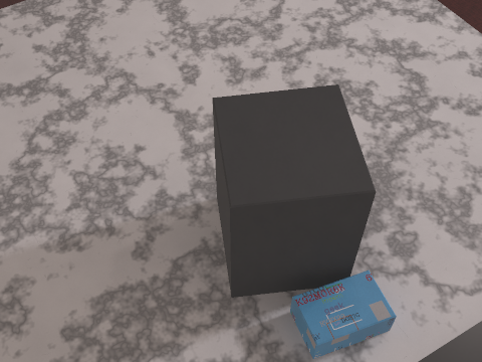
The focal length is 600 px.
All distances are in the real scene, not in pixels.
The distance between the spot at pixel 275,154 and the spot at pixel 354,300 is 10.3 centimeters.
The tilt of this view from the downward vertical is 38 degrees.
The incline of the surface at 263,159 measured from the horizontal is 0 degrees.
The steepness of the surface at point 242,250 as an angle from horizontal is 90 degrees.
